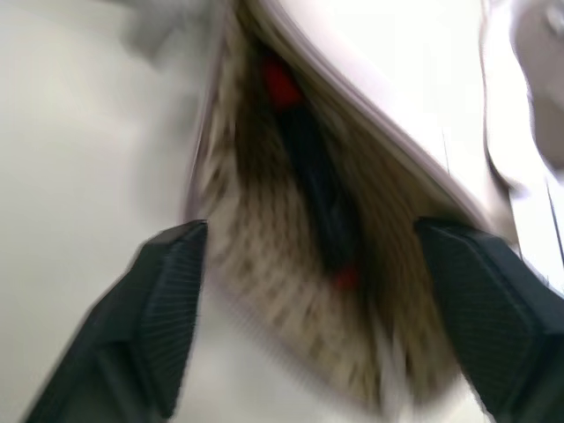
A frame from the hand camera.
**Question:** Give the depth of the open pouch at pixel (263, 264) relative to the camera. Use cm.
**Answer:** 14 cm from the camera.

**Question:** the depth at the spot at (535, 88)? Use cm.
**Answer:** Looks like 34 cm.

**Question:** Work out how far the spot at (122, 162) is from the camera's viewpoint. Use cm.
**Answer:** I'd estimate 14 cm.

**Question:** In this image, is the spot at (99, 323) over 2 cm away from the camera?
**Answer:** Yes

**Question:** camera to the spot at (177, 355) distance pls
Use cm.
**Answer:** Roughly 7 cm.

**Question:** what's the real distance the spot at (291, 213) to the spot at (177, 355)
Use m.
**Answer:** I'd say 0.09 m.

